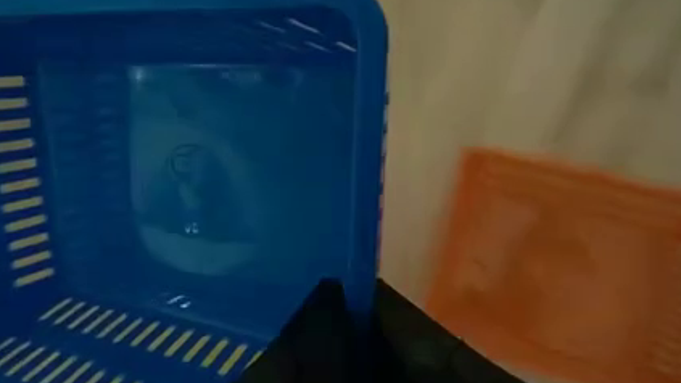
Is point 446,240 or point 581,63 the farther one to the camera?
point 581,63

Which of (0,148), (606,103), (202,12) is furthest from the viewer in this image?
(606,103)

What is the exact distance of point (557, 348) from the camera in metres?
0.33

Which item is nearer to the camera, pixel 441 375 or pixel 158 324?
pixel 441 375

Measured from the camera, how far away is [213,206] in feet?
0.62

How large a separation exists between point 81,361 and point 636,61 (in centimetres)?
36.5

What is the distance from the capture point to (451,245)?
32.6 cm

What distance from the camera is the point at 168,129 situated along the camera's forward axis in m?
0.19

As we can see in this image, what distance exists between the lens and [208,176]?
187 mm

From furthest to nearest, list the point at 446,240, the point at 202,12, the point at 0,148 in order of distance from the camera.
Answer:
the point at 446,240, the point at 0,148, the point at 202,12

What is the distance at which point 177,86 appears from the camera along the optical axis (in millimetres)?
185

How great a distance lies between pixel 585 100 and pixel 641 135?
0.04 metres

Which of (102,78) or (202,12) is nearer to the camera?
(202,12)

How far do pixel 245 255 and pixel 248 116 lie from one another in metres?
0.05

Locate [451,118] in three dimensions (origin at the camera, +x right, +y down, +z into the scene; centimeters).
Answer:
(7.5, -5.0, 36.4)

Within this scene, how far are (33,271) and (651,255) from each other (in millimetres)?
337

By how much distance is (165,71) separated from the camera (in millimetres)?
185

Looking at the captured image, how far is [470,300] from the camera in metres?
0.34

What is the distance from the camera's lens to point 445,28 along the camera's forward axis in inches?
14.80

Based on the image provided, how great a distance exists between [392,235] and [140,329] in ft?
0.66

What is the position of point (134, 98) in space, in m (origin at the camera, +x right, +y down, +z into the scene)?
(-0.076, -0.034, 0.190)

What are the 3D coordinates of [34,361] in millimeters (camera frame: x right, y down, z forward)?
(-105, 58, 169)
